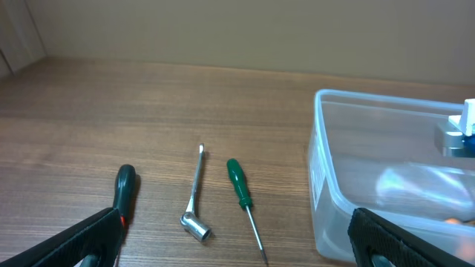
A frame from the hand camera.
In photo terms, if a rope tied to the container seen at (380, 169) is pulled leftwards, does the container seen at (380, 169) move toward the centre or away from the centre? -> toward the centre
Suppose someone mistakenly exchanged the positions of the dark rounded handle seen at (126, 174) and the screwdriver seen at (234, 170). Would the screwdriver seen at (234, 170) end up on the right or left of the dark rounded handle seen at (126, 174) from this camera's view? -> left
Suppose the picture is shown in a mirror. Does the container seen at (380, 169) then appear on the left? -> yes
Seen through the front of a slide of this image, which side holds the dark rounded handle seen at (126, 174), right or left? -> left
